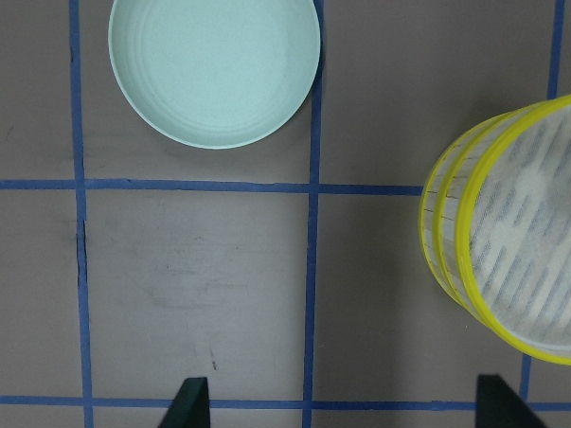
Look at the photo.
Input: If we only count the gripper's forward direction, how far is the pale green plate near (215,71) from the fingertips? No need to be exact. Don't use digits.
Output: Thirty centimetres.
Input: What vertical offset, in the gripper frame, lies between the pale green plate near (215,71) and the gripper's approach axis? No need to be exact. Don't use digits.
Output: Up by eighteen centimetres.
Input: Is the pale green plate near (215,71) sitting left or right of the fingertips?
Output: Left.
